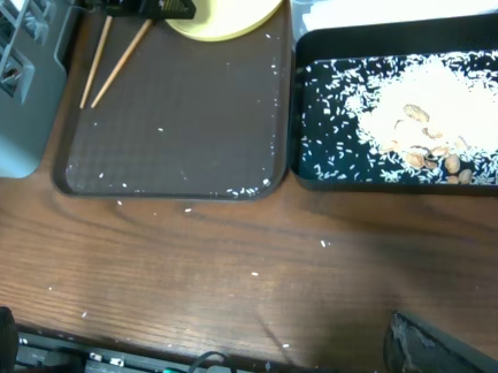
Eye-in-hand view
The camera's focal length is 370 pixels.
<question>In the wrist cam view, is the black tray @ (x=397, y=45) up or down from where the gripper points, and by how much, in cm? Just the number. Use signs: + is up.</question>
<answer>6.2</answer>
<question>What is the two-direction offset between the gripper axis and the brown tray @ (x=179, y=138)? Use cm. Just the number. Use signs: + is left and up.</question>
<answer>2.2, -4.4</answer>
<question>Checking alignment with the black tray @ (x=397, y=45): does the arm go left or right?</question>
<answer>right</answer>
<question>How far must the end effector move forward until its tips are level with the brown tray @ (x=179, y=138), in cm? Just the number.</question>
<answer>37.8</answer>
